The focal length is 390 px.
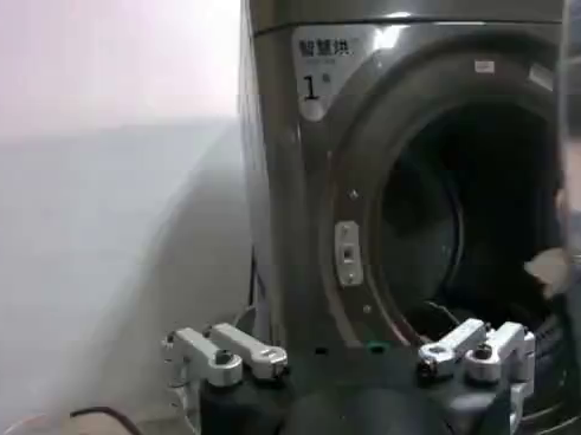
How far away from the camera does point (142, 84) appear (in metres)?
1.354

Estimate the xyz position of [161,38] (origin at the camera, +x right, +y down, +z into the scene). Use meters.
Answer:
(-0.430, -0.603, 1.361)

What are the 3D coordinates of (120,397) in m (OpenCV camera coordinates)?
(-0.549, 0.586, 1.308)

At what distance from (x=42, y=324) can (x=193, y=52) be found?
3.315ft

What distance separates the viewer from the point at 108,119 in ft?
4.392

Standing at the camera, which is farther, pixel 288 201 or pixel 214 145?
pixel 214 145

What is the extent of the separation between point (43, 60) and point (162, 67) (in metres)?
0.358

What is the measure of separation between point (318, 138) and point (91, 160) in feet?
3.458

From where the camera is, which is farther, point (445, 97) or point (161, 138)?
point (161, 138)

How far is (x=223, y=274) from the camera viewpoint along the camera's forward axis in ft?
4.478

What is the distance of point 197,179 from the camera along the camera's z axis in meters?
1.367

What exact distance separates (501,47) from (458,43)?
69 millimetres

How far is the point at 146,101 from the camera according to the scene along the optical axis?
1354mm

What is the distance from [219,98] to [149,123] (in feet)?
0.808

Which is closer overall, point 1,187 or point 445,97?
point 445,97

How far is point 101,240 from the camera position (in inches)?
52.12

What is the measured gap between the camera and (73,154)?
1.324m

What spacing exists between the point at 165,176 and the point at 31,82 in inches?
19.51

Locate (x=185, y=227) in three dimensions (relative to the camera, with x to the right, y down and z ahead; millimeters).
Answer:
(-352, 35, 1357)

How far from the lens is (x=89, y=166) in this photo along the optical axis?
1.328 metres

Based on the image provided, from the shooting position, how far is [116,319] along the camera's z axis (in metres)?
1.318
